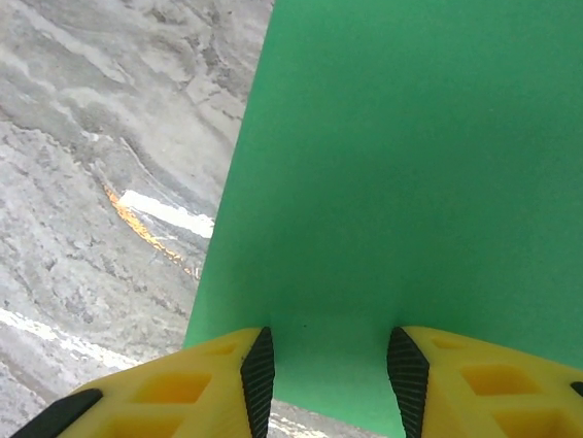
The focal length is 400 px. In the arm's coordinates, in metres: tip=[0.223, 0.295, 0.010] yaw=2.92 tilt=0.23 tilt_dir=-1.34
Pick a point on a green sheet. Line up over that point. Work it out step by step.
Green sheet: at (445, 167)
Spot straight below the gripper: (335, 343)
Gap right in the image ≈ 0.022 m
Gap up in the image ≈ 0.042 m
Image right, in the arm's axes = (cos(yaw), sin(yaw)) = (cos(2.92), sin(2.92)) = (-0.976, 0.220)
Image up, in the arm's axes = (-sin(yaw), cos(yaw)) = (-0.220, -0.976)
Move = gap right × image right + gap up × image up = 0.022 × (-0.976, 0.220) + 0.042 × (-0.220, -0.976) = (-0.031, -0.036) m
Goal = tip + move = (0.223, 0.295) + (-0.031, -0.036) = (0.192, 0.259) m
Length of the move = √((-0.031)² + (-0.036)²) = 0.048 m
Lined up to begin with (within 0.02 m)? 0.048 ≥ 0.02, so no
